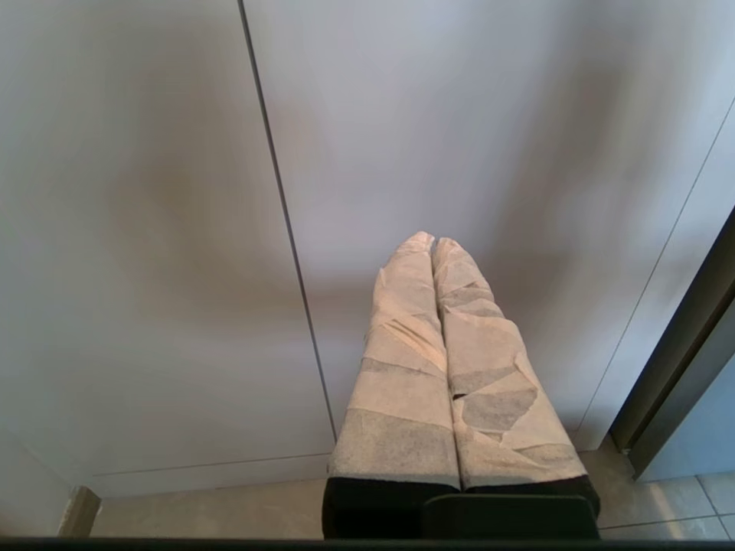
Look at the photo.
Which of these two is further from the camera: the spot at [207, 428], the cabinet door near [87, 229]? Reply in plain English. The spot at [207, 428] lies farther out.
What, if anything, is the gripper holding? Nothing.
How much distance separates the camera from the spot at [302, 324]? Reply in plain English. 67.8 cm, roughly.
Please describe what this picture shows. The picture shows a gripper with two closed, tape-wrapped fingers in front of large, pale, smooth panels, with a tiled floor visible below.
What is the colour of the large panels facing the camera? The large panels are white or pale grey.
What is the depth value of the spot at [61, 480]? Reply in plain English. Somewhere near 93.6 cm.
